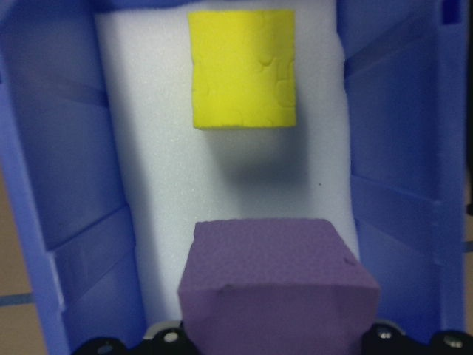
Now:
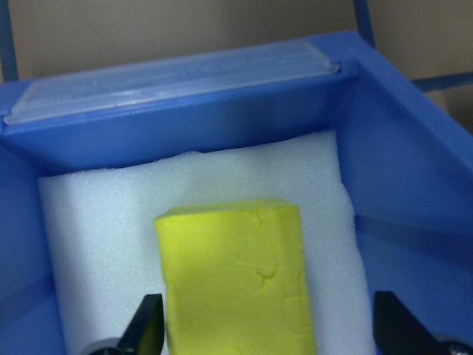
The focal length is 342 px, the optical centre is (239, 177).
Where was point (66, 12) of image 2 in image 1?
out of view
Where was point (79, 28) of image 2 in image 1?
out of view
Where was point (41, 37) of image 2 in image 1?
out of view
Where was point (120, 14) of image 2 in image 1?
out of view
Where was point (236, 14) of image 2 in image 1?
out of view
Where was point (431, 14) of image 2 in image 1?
out of view
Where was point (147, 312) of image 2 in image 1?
on the gripper
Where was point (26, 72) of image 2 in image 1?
out of view
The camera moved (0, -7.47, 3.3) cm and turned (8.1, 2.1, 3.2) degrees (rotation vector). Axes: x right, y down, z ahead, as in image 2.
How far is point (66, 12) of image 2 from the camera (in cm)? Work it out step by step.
Match in image 1: out of view, so can't triangulate
Estimated depth ~ 22.7 cm
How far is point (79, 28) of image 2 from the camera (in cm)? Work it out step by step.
Match in image 1: out of view, so can't triangulate
Estimated depth ~ 22.8 cm
